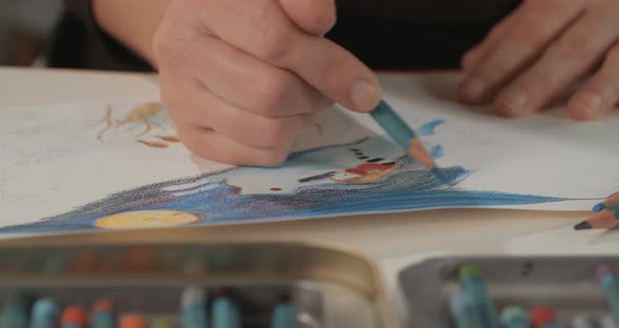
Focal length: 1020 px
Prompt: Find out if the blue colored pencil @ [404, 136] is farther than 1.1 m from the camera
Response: No.

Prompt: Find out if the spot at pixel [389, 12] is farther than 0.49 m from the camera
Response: Yes.

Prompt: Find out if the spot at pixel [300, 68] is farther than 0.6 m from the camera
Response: No.

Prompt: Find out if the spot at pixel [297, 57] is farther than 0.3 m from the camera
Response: Yes.

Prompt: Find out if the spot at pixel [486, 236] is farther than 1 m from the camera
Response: No.

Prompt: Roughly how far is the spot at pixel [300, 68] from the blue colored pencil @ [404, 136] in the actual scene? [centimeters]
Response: 6.2 cm.

